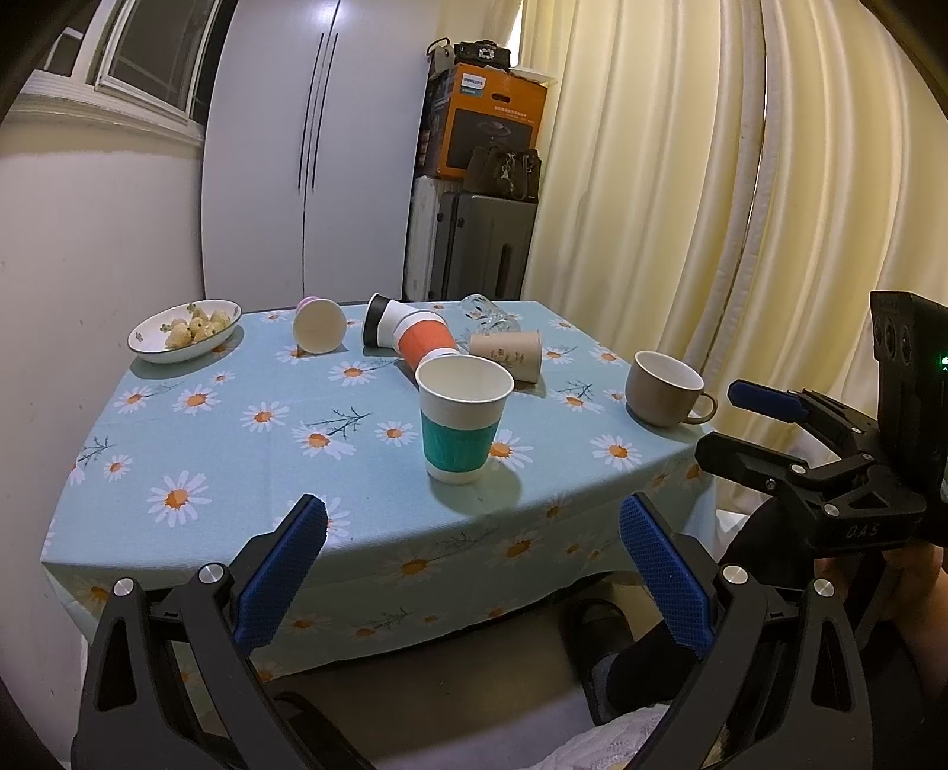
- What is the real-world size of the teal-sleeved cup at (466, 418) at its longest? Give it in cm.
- approx. 10.6 centimetres
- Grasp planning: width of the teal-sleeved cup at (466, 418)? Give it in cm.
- approx. 6.1 centimetres
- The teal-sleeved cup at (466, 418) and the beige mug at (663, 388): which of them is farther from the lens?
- the beige mug
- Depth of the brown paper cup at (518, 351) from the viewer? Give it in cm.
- approx. 43.7 centimetres
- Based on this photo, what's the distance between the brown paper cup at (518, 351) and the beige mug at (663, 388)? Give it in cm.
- approx. 18.0 centimetres
